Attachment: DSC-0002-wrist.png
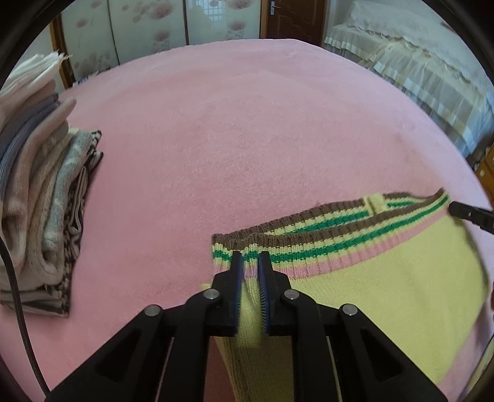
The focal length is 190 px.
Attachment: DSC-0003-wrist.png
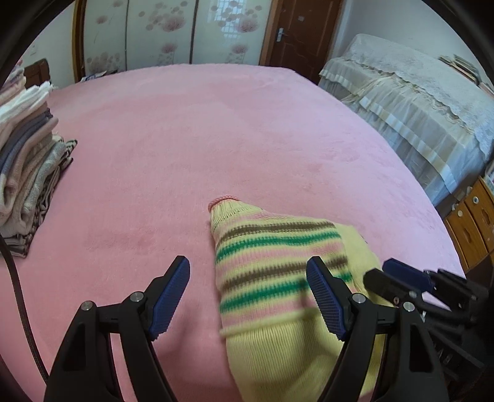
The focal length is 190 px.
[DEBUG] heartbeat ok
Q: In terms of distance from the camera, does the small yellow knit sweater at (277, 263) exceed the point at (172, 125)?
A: No.
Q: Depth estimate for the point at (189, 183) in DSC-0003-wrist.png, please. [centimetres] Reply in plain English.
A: In camera coordinates, the point at (189, 183) in DSC-0003-wrist.png has a depth of 26.2 centimetres.
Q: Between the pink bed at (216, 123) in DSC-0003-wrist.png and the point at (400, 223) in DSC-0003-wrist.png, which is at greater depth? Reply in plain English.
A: Looking at the pink bed at (216, 123) in DSC-0003-wrist.png and the point at (400, 223) in DSC-0003-wrist.png, the one further back is the pink bed at (216, 123) in DSC-0003-wrist.png.
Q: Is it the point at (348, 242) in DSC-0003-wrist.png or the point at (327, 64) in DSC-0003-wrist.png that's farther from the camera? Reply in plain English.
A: When the point at (348, 242) in DSC-0003-wrist.png and the point at (327, 64) in DSC-0003-wrist.png are compared by camera distance, the farther is the point at (327, 64) in DSC-0003-wrist.png.
